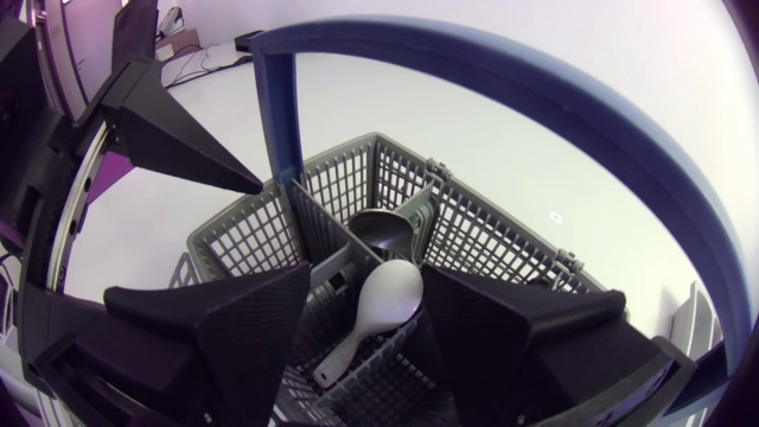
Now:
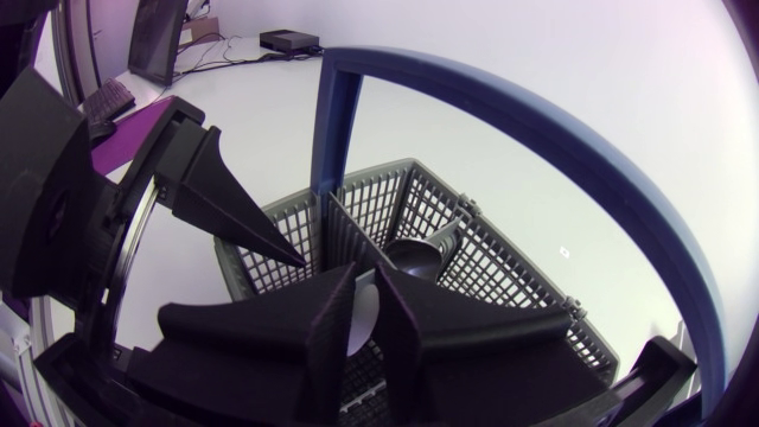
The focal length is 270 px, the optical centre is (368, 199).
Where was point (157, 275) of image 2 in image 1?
[145, 281]
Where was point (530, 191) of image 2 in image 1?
[515, 155]
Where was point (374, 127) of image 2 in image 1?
[346, 111]
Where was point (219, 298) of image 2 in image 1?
hidden
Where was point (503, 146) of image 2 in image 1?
[484, 113]
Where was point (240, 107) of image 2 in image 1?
[216, 112]
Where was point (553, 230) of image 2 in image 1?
[542, 193]
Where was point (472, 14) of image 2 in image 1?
out of view
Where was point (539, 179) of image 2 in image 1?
[524, 142]
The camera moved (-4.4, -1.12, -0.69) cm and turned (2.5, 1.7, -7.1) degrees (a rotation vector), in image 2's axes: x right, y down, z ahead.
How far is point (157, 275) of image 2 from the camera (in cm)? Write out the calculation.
Match in image 1: (145, 281)
Lens distortion: too large to triangulate
Depth ≈ 21.3 cm
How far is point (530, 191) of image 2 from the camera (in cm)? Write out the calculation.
Match in image 1: (515, 155)
Lens distortion: too large to triangulate
Depth ≈ 39.6 cm
